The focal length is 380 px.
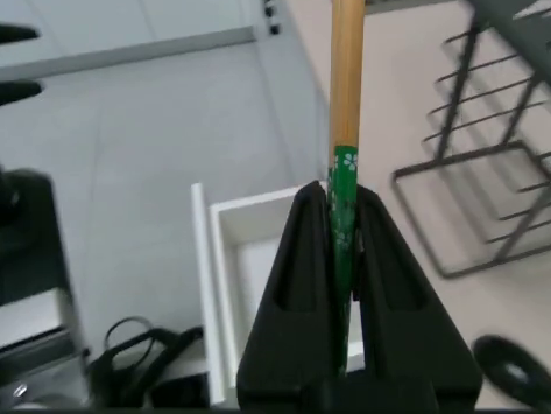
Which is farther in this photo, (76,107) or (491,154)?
(76,107)

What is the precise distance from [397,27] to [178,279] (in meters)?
0.955

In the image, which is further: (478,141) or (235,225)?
(235,225)

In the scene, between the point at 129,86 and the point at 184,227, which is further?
the point at 129,86

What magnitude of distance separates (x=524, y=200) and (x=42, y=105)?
1.939 m

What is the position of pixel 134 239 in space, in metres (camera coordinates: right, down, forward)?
(-0.452, 0.107, 1.303)

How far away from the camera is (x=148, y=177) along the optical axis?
142.8cm

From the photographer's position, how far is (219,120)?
1509 millimetres

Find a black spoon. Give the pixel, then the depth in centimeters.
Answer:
[514,364], 25.1 centimeters

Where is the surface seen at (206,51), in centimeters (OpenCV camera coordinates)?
(-29.6, -68.4, 173.8)

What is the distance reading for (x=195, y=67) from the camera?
1.702 m

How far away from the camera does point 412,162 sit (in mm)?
367

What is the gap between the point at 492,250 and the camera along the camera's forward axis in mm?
307

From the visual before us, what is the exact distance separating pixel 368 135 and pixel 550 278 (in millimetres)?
207

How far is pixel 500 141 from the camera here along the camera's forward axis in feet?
1.178

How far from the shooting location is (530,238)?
12.20 inches

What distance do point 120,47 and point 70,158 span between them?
554 millimetres

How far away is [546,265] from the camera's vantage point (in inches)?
11.66
